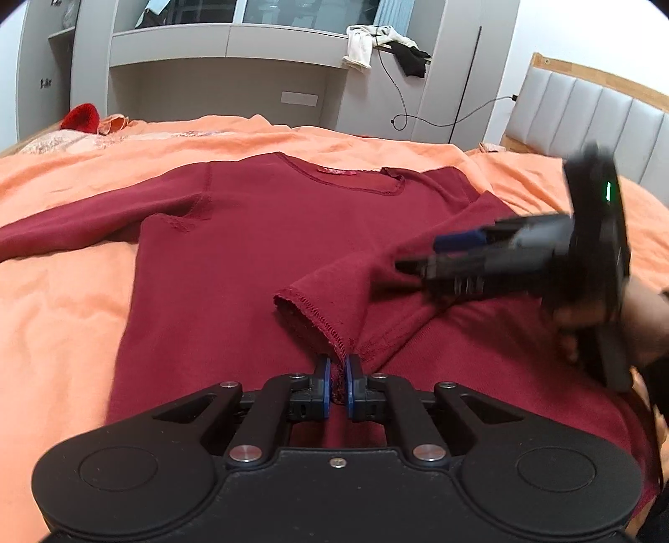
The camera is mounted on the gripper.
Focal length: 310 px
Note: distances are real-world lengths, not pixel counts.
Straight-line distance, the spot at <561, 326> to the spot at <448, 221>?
Looks like 192 millimetres.
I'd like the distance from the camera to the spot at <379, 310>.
It's roughly 216 millimetres from the lens.
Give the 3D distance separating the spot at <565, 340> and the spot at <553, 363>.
Straight line: 20 millimetres.
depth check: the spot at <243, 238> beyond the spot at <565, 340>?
Yes
